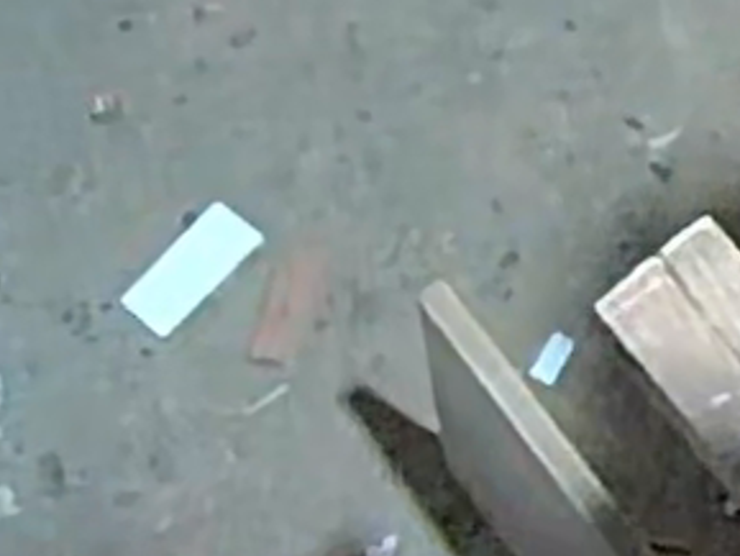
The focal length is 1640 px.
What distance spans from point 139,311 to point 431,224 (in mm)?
233

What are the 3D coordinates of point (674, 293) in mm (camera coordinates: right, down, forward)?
(85, 4, 454)

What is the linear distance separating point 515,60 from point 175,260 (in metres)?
0.32

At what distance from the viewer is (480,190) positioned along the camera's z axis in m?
1.30

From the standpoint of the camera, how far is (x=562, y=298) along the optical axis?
4.168 feet

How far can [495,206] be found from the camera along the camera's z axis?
1.30 metres

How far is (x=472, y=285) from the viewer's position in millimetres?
1281

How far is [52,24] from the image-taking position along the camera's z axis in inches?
53.91

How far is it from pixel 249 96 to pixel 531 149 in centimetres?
22.9

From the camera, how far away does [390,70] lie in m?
1.34

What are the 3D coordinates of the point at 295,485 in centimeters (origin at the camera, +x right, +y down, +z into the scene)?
(-5.4, 15.3, 121.7)

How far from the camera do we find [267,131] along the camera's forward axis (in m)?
1.32

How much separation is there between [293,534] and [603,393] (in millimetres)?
253

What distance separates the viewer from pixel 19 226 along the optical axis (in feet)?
4.29

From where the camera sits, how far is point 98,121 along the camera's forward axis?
1.32 m

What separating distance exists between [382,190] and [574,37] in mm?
210

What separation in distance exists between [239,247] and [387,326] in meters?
0.13

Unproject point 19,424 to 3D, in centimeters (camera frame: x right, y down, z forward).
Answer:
(-25.8, 10.8, 125.0)
